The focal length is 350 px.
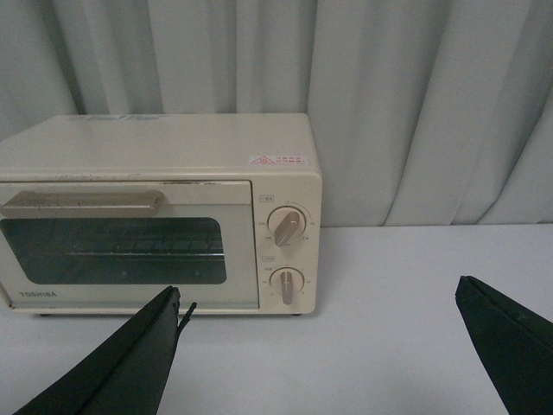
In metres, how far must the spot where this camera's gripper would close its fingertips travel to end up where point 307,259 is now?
0.25

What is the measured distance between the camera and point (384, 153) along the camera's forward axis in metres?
0.52

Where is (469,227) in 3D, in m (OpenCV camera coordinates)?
(0.323, 0.027, 0.574)

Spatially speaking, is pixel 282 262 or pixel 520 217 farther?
pixel 520 217

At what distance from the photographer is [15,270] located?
371mm

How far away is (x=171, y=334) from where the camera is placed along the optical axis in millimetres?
93

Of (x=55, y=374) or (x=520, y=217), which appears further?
(x=520, y=217)

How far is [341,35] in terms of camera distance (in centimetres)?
41.7

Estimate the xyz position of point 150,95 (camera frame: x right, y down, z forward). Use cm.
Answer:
(-17.5, -16.1, 47.5)

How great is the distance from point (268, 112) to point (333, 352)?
318mm

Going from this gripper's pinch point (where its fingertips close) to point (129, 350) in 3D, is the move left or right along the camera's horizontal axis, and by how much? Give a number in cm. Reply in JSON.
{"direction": "left", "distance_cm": 3.9}

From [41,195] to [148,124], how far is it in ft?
0.54

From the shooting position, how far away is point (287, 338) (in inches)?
15.32

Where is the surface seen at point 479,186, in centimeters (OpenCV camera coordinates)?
(32.2, -4.0, 54.2)

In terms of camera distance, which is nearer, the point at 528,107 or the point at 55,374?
the point at 55,374

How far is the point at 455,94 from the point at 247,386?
1.411 feet

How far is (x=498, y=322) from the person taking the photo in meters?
0.08

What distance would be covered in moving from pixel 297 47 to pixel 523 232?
465 millimetres

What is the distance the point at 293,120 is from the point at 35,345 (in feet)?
1.32

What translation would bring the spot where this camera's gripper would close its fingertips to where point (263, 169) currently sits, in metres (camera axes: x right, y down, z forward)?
(-0.019, -0.061, 0.208)

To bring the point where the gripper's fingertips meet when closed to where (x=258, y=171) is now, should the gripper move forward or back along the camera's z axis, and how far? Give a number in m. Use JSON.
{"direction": "forward", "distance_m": 0.204}

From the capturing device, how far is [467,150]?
48.7cm

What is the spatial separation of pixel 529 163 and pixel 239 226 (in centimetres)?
44.9

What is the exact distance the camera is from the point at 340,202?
1.834 feet

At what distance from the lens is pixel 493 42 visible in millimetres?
406
